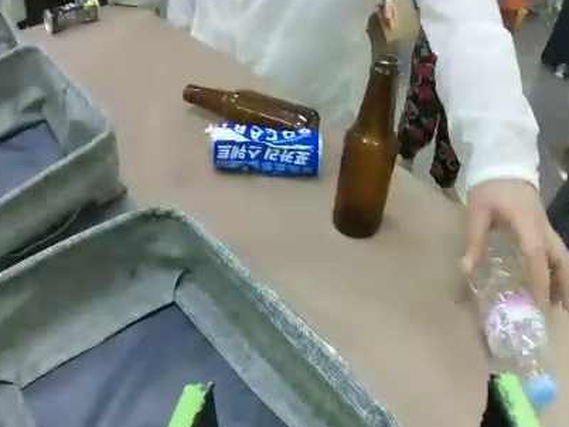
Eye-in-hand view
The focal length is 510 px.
### Tell me the distance between the camera and the spot at (162, 33). Answer in metres. Leave out the unit.
0.922

### For this image, determine the depth of the spot at (268, 183). Answer in metres. Leave out the unit.
0.595

### If you measured from the camera, would the spot at (183, 221) or the spot at (374, 256) be closer?
spot at (183, 221)

### If I'm looking through this camera, how far away is the spot at (254, 389) in metres? Leave out the unit.
0.382

### Which one is less deep in the scene, the spot at (132, 108) or the spot at (303, 164)?
spot at (303, 164)

### How distant is the spot at (254, 389) from the spot at (303, 164) in metres? Leave out the unit.
0.285

